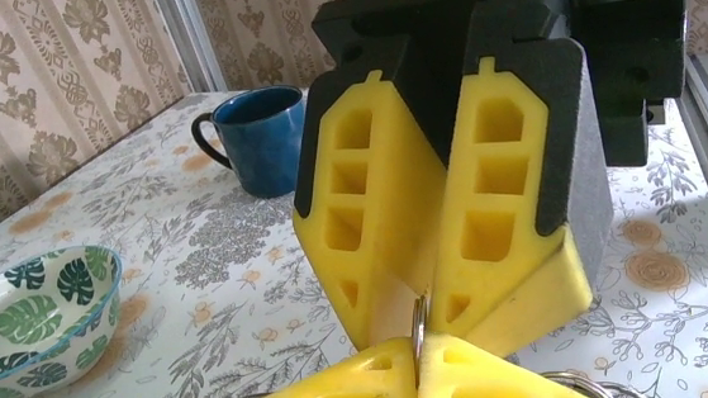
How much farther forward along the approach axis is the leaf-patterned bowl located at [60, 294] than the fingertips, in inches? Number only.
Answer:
8.9
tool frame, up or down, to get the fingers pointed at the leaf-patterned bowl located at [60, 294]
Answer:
down
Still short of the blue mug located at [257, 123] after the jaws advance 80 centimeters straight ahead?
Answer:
No.
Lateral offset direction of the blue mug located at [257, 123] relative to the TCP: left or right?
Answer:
left
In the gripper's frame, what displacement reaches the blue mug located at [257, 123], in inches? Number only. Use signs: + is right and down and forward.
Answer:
[-5.5, 2.9, 13.7]
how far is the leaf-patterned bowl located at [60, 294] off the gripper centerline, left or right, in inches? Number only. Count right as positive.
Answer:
-10.6
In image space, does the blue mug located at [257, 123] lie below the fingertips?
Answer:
No.
